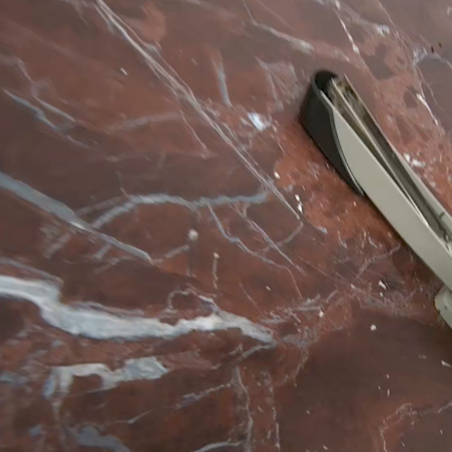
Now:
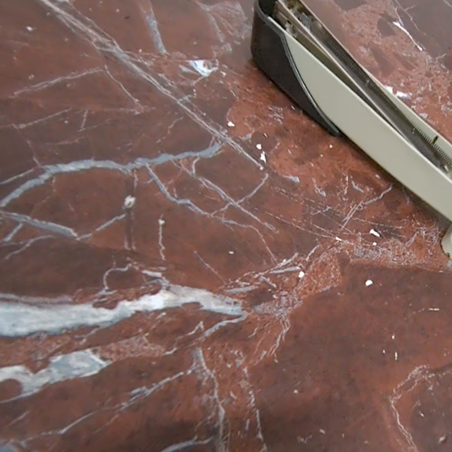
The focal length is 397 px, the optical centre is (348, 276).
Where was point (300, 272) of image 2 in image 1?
[320, 312]
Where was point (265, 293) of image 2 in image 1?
[292, 327]
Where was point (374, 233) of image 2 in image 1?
[381, 285]
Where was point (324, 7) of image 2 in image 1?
[361, 76]
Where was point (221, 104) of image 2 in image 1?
[270, 156]
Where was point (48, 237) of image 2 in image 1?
[129, 258]
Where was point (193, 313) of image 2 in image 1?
[235, 336]
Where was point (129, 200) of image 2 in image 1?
[192, 233]
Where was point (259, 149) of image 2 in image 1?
[297, 200]
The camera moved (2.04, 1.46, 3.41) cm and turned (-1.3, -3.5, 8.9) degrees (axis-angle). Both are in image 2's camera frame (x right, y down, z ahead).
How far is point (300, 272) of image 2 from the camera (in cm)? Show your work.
Match in image 1: (320, 312)
Lens distortion: small
Without the rotation = (320, 312) rotated by (1.3, 3.5, -8.9) degrees = (349, 305)
Parallax in x = 349 - 300 = 49 px
Pixels from centre = 349 - 348 = 1 px
Depth = (focal length × move right - pixels from centre × move ahead) / parallax = (397 × 2.04 - 1 × 3.41) / 49 = (809.88 - 3.41) / 49 = 806.47 / 49 = 16.5 cm
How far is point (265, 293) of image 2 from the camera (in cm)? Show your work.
Match in image 1: (292, 327)
Lens distortion: small
Without the rotation = (292, 327) rotated by (1.3, 3.5, -8.9) degrees = (324, 324)
Parallax in x = 324 - 265 = 59 px
Pixels from centre = 324 - 348 = -24 px
Depth = (focal length × move right - pixels from centre × move ahead) / parallax = (397 × 2.04 - (-24) × 3.41) / 59 = (809.88 - (-81.84)) / 59 = 891.72 / 59 = 15.1 cm
